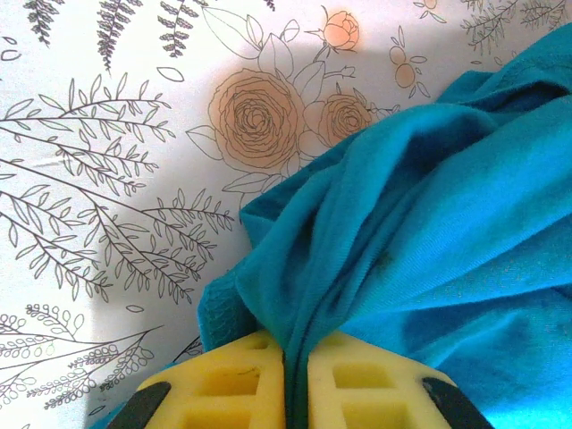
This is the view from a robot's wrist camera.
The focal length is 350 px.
Give the depth of the t-shirt near (430, 224) relative to the camera. Answer in mm. Tell me briefly. -> Somewhere near 82 mm.
Compare the surface at (468, 248) with the surface at (298, 34): which one is closer to the camera? Tell me briefly. -> The surface at (468, 248), it seems.
Work out which of the surface at (134, 43) and the surface at (253, 295) is closer to the camera. Answer in a sentence. -> The surface at (253, 295) is nearer the lens.
Could you estimate how far the surface at (468, 273) is from the camera? Answer in mm. Tell me briefly. -> 91 mm from the camera.
the surface at (498, 98) further than 70 mm from cam
Reply YES or NO. -> YES.
From where this photo was taken, how far away is the surface at (373, 203)? Answer in mm. Tell me briefly. -> About 87 mm.
Judging from the image, how far is the t-shirt near (430, 224) from the surface at (134, 43)? Answer in mm. Tell me briefly. -> roughly 112 mm
